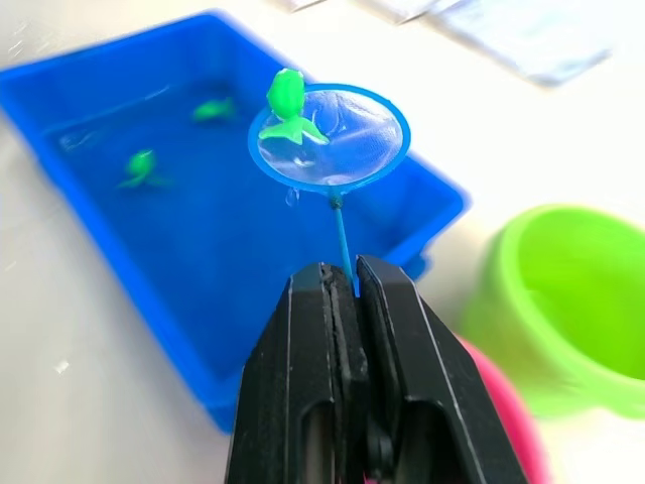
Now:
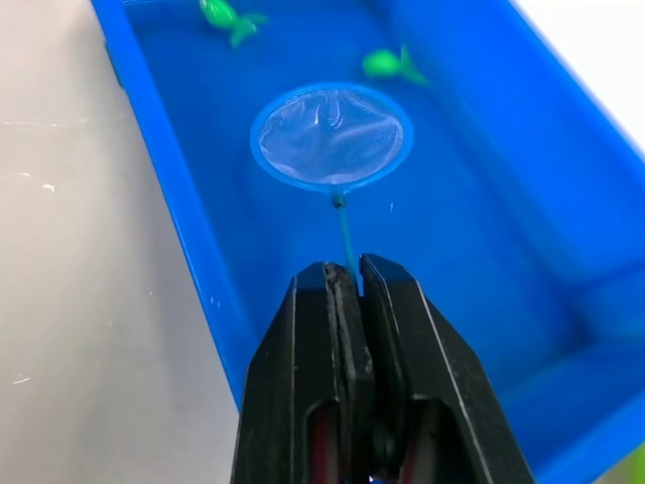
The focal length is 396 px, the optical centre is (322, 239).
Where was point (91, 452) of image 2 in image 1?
[164, 417]
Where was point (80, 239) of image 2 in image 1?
[111, 296]
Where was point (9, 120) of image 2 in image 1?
[34, 237]
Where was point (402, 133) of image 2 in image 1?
moved
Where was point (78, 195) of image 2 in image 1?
[100, 270]
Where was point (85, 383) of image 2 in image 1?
[146, 379]
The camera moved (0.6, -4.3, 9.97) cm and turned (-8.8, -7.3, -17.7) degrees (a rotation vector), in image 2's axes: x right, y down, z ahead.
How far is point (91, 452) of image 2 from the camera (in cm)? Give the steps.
Match in image 1: (164, 417)
Lens distortion: small
With the camera's turn undone = (164, 417) rotated by (8.8, 7.3, 17.7) degrees = (192, 300)
Parallax in y = 300 − 452 = -152 px
Pixels from centre = 300 − 239 = 61 px
Depth = (focal length × move down − pixels from centre × move ahead) / parallax = (396 × (-4.3) − 61 × 9.97) / (-152) = (-1702.8 − 608.17) / (-152) = -2310.97 / (-152) = 15.2 cm
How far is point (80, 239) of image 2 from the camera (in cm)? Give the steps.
Match in image 1: (111, 296)
Lens distortion: small
With the camera's turn undone = (111, 296) rotated by (8.8, 7.3, 17.7) degrees = (173, 179)
Parallax in x = 173 − 80 = 93 px
Pixels from centre = 173 − 322 = -149 px
Depth = (focal length × move right − pixels from centre × move ahead) / parallax = (396 × 0.6 − (-149) × 9.97) / 93 = (237.6 − (-1485.53)) / 93 = 1723.13 / 93 = 18.5 cm
